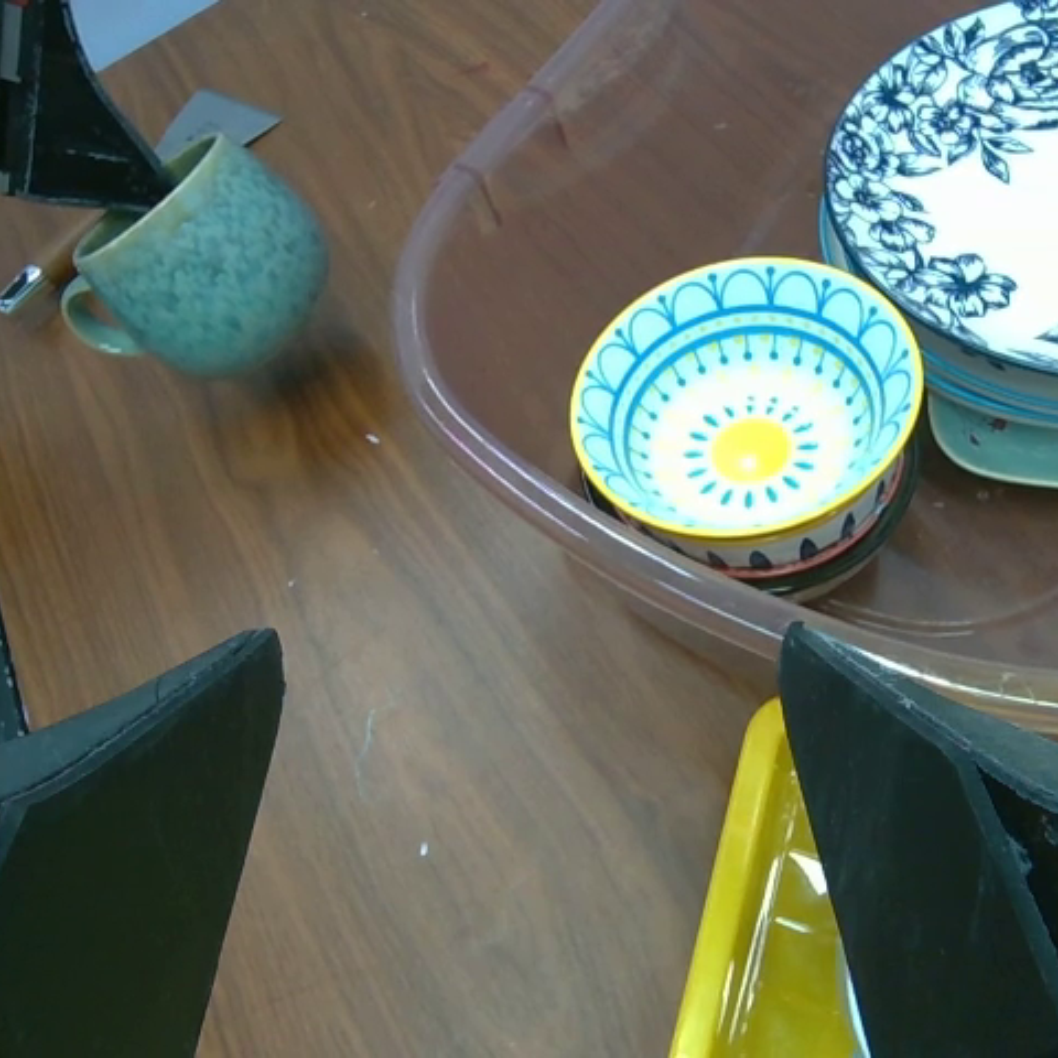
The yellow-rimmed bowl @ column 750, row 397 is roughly 12.1 cm across.
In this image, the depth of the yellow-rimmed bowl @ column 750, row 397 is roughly 35.5 cm.
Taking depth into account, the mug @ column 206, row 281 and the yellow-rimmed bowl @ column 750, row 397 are 24.5 cm apart.
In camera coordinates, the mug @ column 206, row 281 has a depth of 38.7 cm.
